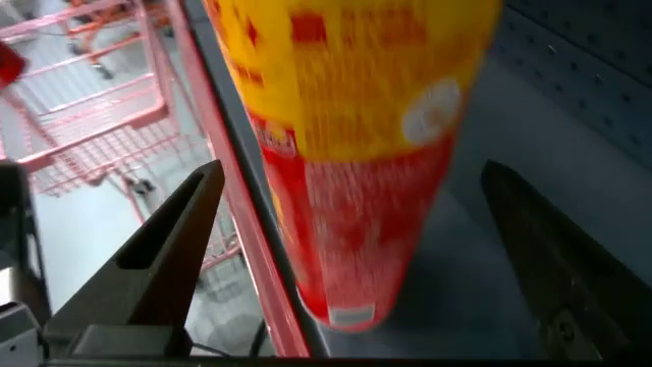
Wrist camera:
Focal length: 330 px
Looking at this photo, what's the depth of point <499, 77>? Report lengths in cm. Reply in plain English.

The camera sees point <499, 77> at a depth of 34.6 centimetres.

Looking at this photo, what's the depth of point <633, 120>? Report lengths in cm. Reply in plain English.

The camera sees point <633, 120> at a depth of 26.5 centimetres.

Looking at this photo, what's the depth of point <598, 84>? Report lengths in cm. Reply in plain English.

The camera sees point <598, 84> at a depth of 28.0 centimetres.

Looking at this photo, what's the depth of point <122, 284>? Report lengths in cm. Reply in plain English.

The camera sees point <122, 284> at a depth of 7.1 centimetres.

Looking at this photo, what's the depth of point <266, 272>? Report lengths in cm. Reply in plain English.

The camera sees point <266, 272> at a depth of 23.9 centimetres.

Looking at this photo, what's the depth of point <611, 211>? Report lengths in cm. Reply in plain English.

The camera sees point <611, 211> at a depth of 24.7 centimetres.

